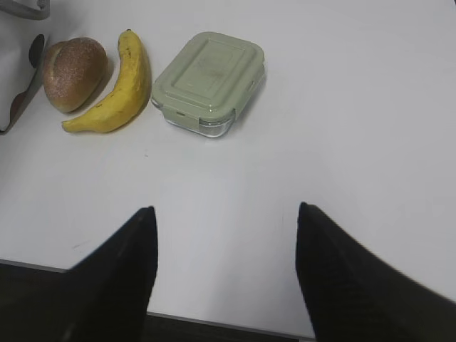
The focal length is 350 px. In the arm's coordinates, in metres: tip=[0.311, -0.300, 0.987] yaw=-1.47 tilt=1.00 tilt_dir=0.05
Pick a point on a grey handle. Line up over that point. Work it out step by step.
Grey handle: at (16, 11)
Going straight down, the gripper lands at: (201, 328)
Gap right in the picture ≈ -0.232 m
Gap up in the picture ≈ 0.340 m
Picture right, in the arm's axes = (cos(yaw), sin(yaw)) = (cos(-1.47), sin(-1.47)) = (0.101, -0.995)
Picture up, in the arm's axes = (-sin(yaw), cos(yaw)) = (0.995, 0.101)
Move = gap right × picture right + gap up × picture up = -0.232 × (0.101, -0.995) + 0.340 × (0.995, 0.101) = (0.315, 0.265) m
Target = tip + move = (0.311, -0.300) + (0.315, 0.265) = (0.626, -0.035) m
Length of the move = √(0.315² + 0.265²) = 0.412 m
Already lined up (within 0.02 m)? 0.412 ≥ 0.02, so no
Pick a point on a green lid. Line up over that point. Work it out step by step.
Green lid: at (208, 85)
Going straight down, the gripper lands at: (201, 328)
Gap right in the picture ≈ 0.000 m
Gap up in the picture ≈ 0.247 m
Picture right, in the arm's axes = (cos(yaw), sin(yaw)) = (cos(-1.47), sin(-1.47)) = (0.101, -0.995)
Picture up, in the arm's axes = (-sin(yaw), cos(yaw)) = (0.995, 0.101)
Move = gap right × picture right + gap up × picture up = 0.000 × (0.101, -0.995) + 0.247 × (0.995, 0.101) = (0.246, 0.025) m
Target = tip + move = (0.311, -0.300) + (0.246, 0.025) = (0.557, -0.275) m
Length of the move = √(0.246² + 0.025²) = 0.247 m
Already lined up (within 0.02 m)? 0.247 ≥ 0.02, so no
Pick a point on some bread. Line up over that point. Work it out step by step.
Bread: at (75, 65)
Going straight down, the gripper lands at: (201, 328)
Gap right in the picture ≈ -0.161 m
Gap up in the picture ≈ 0.287 m
Picture right, in the arm's axes = (cos(yaw), sin(yaw)) = (cos(-1.47), sin(-1.47)) = (0.101, -0.995)
Picture up, in the arm's axes = (-sin(yaw), cos(yaw)) = (0.995, 0.101)
Move = gap right × picture right + gap up × picture up = -0.161 × (0.101, -0.995) + 0.287 × (0.995, 0.101) = (0.269, 0.189) m
Target = tip + move = (0.311, -0.300) + (0.269, 0.189) = (0.580, -0.111) m
Length of the move = √(0.269² + 0.189²) = 0.329 m
Already lined up (within 0.02 m)? 0.329 ≥ 0.02, so no
